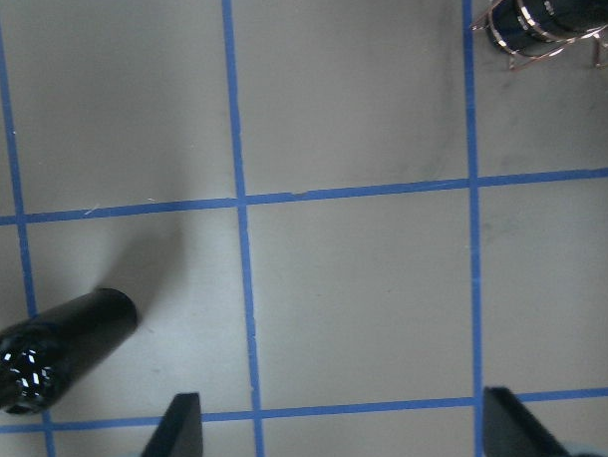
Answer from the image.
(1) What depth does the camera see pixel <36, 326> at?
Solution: Approx. 36.9 centimetres.
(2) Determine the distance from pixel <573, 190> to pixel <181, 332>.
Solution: Approx. 44.3 centimetres.
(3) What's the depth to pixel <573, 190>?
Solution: Approx. 47.6 centimetres.
